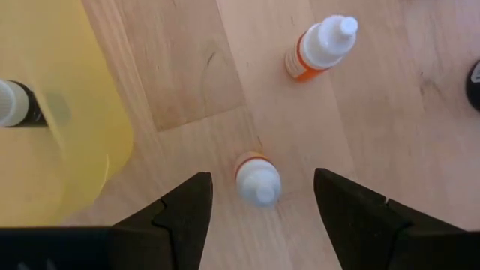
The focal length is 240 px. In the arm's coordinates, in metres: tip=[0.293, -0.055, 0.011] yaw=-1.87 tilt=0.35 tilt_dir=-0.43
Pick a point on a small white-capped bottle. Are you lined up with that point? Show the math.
Small white-capped bottle: at (325, 43)
Spot straight below the gripper: (264, 177)
Gap right in the picture ≈ 0.018 m
Gap up in the picture ≈ 0.051 m
Picture right, in the arm's axes = (cos(yaw), sin(yaw)) = (cos(-1.87), sin(-1.87)) = (-0.295, -0.956)
Picture up, in the arm's axes = (-sin(yaw), cos(yaw)) = (0.956, -0.295)
Move = gap right × picture right + gap up × picture up = 0.018 × (-0.295, -0.956) + 0.051 × (0.956, -0.295) = (0.043, -0.032) m
Goal = tip + move = (0.293, -0.055) + (0.043, -0.032) = (0.336, -0.087) m
Distance to move = √(0.043² + (-0.032)²) = 0.054 m
Lined up (within 0.02 m)? 0.054 ≥ 0.02, so no
